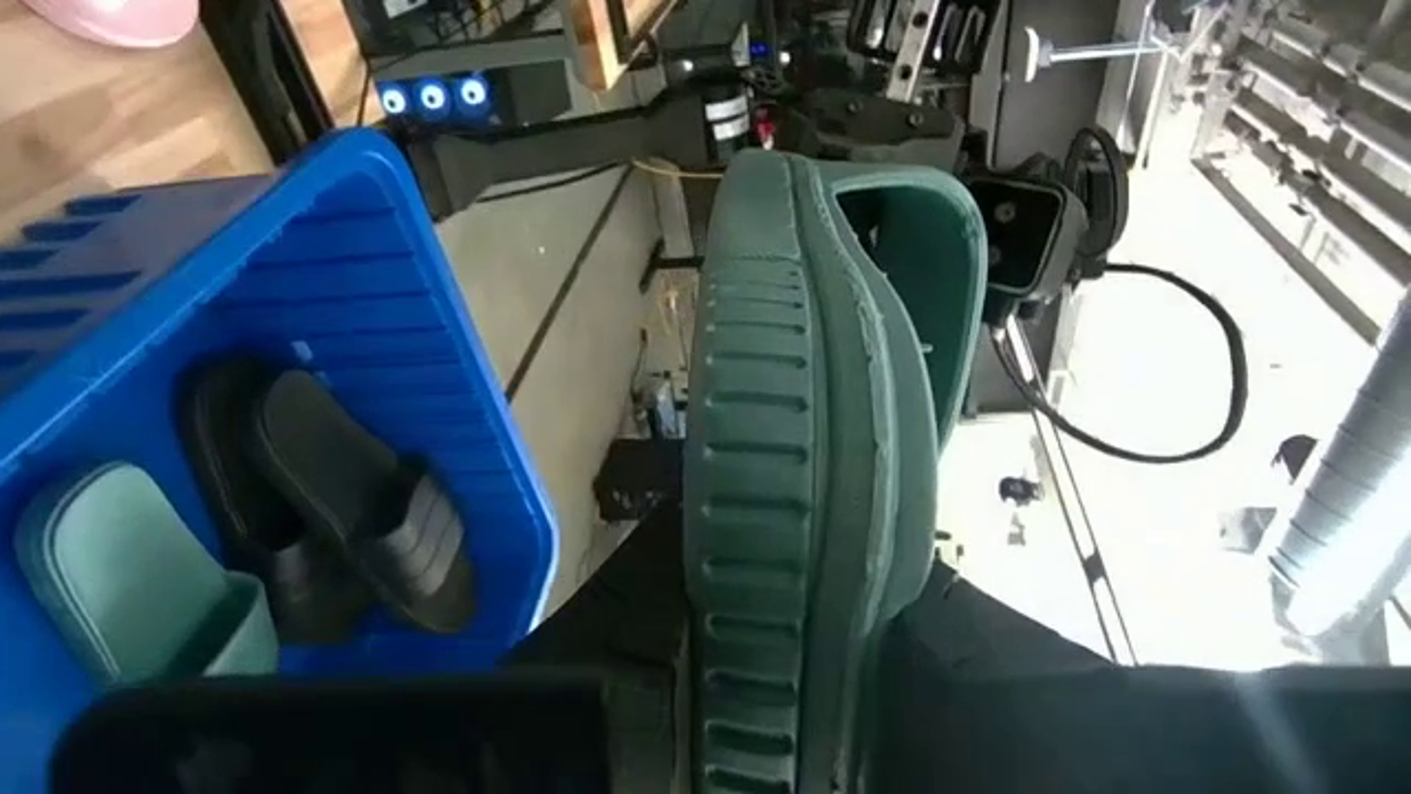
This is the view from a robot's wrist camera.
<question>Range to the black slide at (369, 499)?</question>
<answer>approx. 0.582 meters</answer>
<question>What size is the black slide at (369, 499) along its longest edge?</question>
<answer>approx. 0.250 meters</answer>
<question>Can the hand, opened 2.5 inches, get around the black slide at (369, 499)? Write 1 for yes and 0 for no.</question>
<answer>0</answer>
